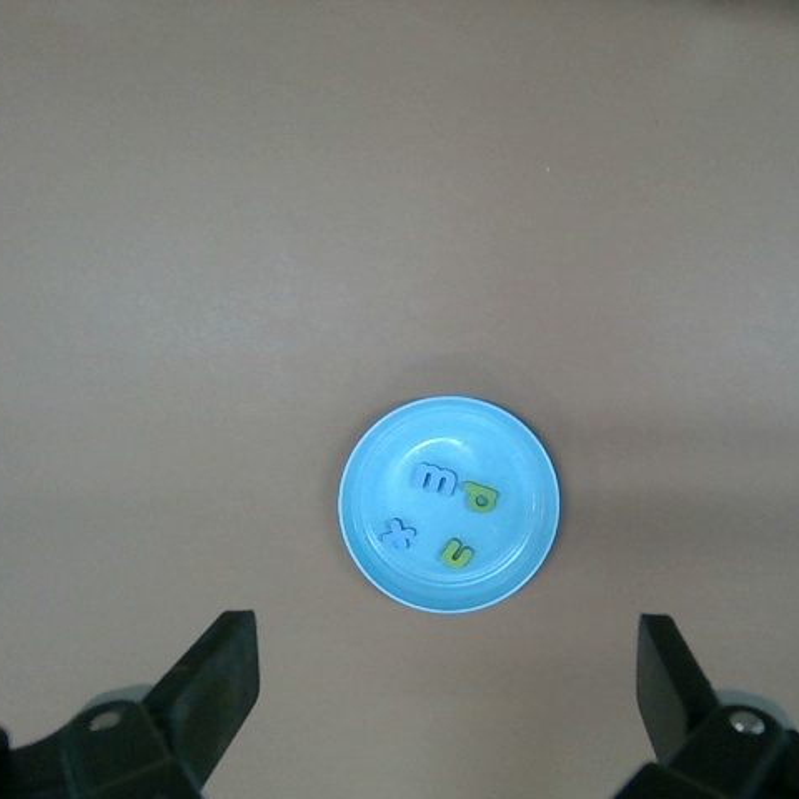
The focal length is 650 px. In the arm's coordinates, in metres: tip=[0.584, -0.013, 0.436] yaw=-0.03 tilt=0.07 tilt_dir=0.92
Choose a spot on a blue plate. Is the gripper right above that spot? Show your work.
Blue plate: at (446, 495)
Going straight down, the gripper lands at: (458, 460)
Error right in the image: about -0.011 m
Error up in the image: about -0.032 m
Image right, in the arm's axes = (cos(yaw), sin(yaw)) = (cos(-0.03), sin(-0.03)) = (1.000, -0.030)
Image up, in the arm's axes = (-sin(yaw), cos(yaw)) = (0.030, 1.000)
Move = error right * image right + error up * image up = -0.011 * (1.000, -0.030) + (-0.032) * (0.030, 1.000) = (-0.012, -0.032) m
Goal = tip + move = (0.584, -0.013) + (-0.012, -0.032) = (0.572, -0.045) m
Distance to move = sqrt((-0.012)^2 + (-0.032)^2) = 0.034 m
Lined up (within 0.02 m)? 0.034 >= 0.02, so no
